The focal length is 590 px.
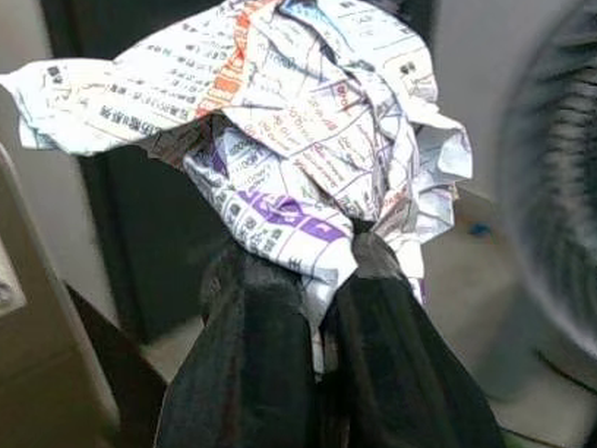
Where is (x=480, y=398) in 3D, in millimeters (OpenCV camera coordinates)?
(21, 20, 69)

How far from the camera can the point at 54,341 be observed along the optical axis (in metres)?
0.31

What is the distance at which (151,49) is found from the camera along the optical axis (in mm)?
99

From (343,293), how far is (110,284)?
94.2cm

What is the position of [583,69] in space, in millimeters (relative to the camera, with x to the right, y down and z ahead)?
(156, -85, 337)

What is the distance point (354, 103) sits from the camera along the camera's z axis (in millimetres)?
105

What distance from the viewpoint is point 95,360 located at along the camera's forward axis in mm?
325

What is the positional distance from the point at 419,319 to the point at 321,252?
0.02 meters

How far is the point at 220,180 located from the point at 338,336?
0.111ft

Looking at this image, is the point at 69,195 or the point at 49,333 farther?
the point at 69,195

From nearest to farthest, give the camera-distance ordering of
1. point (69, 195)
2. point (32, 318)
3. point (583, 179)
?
point (32, 318)
point (583, 179)
point (69, 195)

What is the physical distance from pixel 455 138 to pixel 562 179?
0.28 m

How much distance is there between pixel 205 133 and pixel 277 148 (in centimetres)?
1.5

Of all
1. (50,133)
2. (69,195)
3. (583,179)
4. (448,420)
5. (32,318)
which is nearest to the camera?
(448,420)

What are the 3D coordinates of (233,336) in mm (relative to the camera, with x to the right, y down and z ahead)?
(-7, 13, 67)

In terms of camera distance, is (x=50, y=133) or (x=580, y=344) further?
(x=580, y=344)

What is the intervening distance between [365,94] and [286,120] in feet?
0.06

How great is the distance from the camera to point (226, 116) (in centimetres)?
9.5

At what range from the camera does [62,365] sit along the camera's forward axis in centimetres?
31.0

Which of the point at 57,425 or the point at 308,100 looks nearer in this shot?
the point at 308,100

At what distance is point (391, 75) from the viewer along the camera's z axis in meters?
0.11

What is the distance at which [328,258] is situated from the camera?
0.08m

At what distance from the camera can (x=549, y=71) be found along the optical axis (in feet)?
1.13
